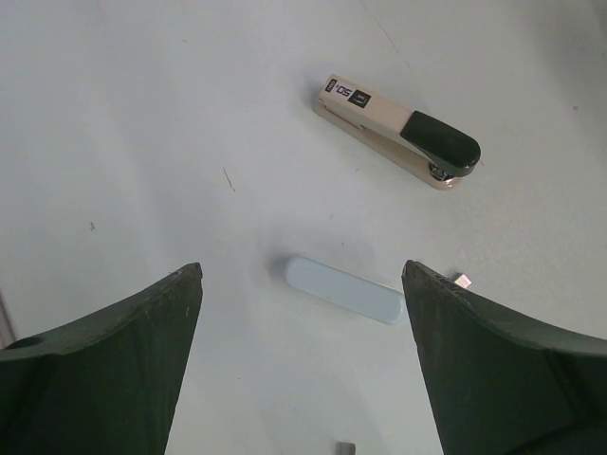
Depth comparison of the point at (279, 54) and the point at (72, 430): the farther is the point at (279, 54).
As the crow flies, the point at (279, 54) to the point at (565, 134) is 28 cm.
The range from the camera to the point at (11, 233) is 35 cm.
From the viewpoint of this photo, the point at (232, 36) is 36 cm away.
The distance of the point at (266, 140) from the point at (72, 430) is about 31 cm.
The point at (348, 426) has a depth from the camera of 34 cm.
